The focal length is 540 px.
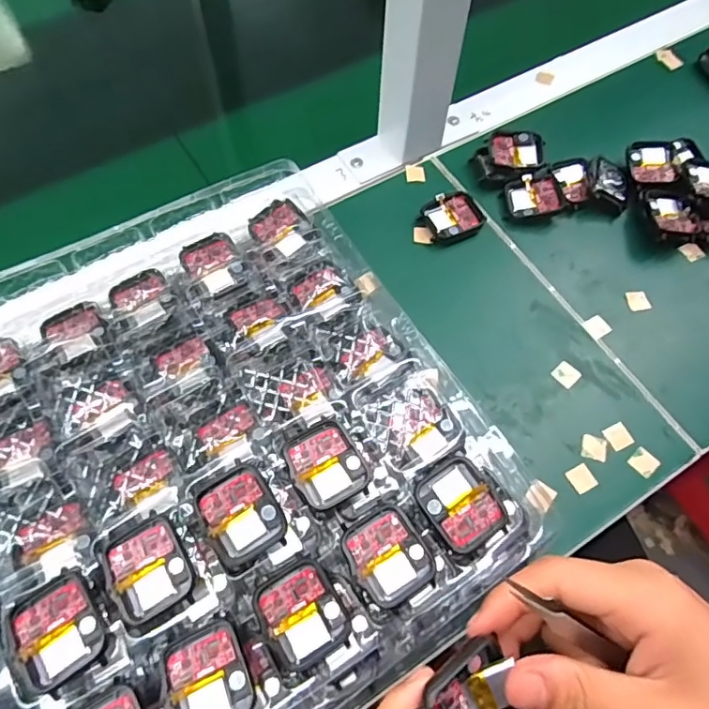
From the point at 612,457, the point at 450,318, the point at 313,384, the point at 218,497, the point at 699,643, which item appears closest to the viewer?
the point at 699,643

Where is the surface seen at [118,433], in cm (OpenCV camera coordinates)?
(-13.1, 4.4, 29.9)

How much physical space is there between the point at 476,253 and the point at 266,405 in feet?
0.673

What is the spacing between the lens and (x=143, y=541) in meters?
0.268

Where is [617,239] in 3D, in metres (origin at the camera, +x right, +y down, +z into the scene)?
(0.207, -0.090, 0.424)

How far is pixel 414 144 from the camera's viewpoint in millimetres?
432

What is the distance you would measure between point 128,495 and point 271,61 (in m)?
0.657

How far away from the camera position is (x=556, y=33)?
0.740m

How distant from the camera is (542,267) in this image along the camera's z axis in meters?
0.410

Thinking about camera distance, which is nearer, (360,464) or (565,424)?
(360,464)

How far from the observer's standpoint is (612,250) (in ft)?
1.376

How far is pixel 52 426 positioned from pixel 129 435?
0.143ft

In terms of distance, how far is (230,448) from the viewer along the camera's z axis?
29.8cm

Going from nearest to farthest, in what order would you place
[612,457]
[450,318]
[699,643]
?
[699,643]
[612,457]
[450,318]

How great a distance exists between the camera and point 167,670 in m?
0.249

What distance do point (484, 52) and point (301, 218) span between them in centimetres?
63.8

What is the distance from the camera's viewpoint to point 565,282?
40.3 cm

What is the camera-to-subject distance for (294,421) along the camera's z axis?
0.307 metres

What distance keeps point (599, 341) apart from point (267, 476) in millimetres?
250

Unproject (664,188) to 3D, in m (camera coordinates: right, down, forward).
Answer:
(0.241, -0.129, 0.418)

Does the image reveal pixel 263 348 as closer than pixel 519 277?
Yes

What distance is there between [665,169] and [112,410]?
0.443 m
